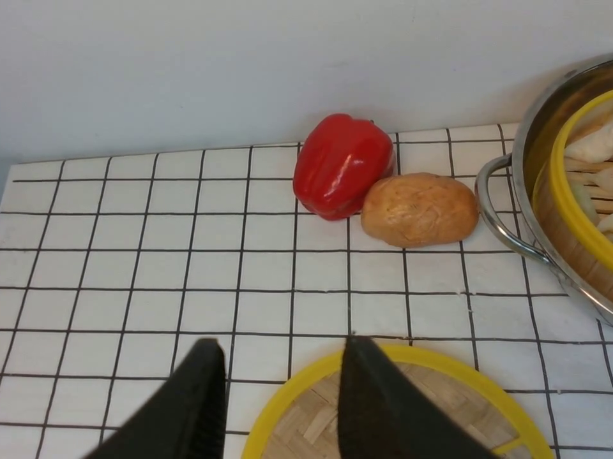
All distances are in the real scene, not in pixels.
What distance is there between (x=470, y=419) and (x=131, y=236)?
0.328 m

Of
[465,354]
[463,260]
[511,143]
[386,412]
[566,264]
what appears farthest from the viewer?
[511,143]

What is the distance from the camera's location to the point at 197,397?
3.47 inches

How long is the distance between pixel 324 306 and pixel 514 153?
0.193 meters

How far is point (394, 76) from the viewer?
0.519 meters

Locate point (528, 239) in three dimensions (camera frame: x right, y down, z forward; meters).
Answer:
(0.188, 0.009, 0.506)

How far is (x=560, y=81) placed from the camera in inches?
19.42

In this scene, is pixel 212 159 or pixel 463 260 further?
pixel 212 159

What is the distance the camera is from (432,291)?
0.486 metres

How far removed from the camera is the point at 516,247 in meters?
0.424

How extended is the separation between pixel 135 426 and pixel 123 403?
15.91 inches

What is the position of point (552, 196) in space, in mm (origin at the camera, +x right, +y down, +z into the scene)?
(180, -24, 438)

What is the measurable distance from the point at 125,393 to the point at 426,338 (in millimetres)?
243

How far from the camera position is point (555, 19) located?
477 millimetres

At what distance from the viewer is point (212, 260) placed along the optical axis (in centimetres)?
51.2

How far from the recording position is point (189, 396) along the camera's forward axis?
0.290 ft

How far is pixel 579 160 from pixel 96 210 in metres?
0.430

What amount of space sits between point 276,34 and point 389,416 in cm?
43.2

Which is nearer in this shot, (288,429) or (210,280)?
(288,429)

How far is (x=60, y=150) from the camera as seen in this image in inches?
22.90

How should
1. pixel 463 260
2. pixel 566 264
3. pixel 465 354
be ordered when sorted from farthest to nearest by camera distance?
pixel 463 260
pixel 465 354
pixel 566 264

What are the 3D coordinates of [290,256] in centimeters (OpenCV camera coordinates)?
(-1.4, 2.4, 51.0)

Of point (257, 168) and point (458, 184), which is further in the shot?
point (257, 168)
